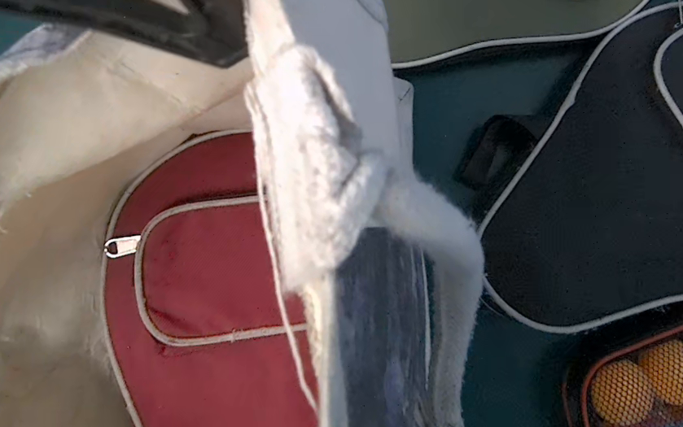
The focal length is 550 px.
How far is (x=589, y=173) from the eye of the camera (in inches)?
15.29

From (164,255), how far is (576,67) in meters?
0.330

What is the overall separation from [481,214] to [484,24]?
0.134 meters

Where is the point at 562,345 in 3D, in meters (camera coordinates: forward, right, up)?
(0.405, 0.154, -0.085)

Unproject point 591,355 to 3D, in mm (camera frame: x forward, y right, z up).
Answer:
(386, 165, -87)

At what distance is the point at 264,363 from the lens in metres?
0.353

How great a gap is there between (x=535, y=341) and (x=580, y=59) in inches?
7.88

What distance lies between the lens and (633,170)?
1.290 ft

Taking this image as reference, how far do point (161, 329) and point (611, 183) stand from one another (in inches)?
12.41

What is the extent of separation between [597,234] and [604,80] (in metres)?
0.105

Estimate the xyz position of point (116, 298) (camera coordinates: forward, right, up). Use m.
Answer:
(0.345, -0.145, -0.050)

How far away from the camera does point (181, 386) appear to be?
34.8 centimetres

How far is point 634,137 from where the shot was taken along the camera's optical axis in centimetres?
39.7

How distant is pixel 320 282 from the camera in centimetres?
9.8

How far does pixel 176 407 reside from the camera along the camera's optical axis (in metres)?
0.347

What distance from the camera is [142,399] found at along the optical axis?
0.346 meters

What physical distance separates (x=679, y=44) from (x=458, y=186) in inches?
7.36

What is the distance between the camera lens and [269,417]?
1.147ft
